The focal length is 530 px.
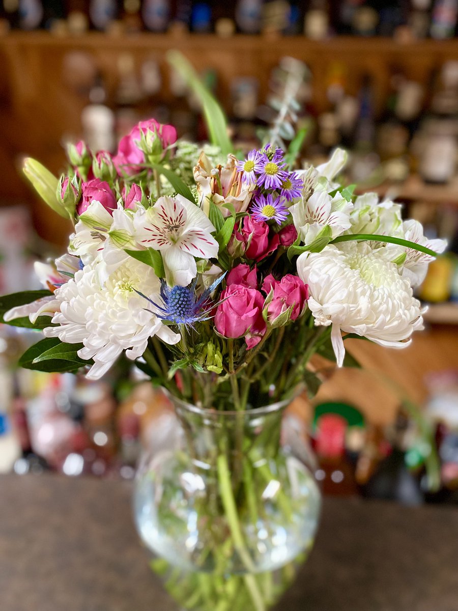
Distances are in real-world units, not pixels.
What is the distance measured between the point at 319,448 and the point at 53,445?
53cm

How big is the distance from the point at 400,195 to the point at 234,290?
1771 mm

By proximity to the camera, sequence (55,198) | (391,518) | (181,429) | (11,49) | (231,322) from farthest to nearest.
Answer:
(11,49), (391,518), (181,429), (55,198), (231,322)

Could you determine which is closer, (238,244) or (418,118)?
(238,244)

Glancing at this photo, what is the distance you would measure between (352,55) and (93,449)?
1677mm

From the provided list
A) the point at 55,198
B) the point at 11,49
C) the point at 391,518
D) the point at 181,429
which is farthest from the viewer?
the point at 11,49

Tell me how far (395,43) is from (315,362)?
1.61 metres

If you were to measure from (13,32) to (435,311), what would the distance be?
1882 millimetres

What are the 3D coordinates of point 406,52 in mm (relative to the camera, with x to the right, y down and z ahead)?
(648, -923, 1923)

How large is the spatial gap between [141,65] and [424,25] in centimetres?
102

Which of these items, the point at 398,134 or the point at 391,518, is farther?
the point at 398,134

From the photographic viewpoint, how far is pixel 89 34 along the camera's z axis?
181 cm

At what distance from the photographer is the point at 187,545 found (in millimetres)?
623

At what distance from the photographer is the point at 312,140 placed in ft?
6.63

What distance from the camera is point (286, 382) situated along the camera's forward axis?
542 mm

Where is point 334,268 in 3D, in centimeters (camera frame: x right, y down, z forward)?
(8, -3, 38)

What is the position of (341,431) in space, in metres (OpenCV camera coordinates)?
(0.20, 0.22, 0.94)

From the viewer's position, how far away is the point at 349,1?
5.91 ft

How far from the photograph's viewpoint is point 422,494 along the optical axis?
1026 mm

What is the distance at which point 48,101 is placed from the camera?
6.66 feet

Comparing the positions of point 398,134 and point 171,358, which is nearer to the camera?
point 171,358

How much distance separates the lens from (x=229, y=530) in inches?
23.6

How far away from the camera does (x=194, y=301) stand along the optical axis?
0.39 m
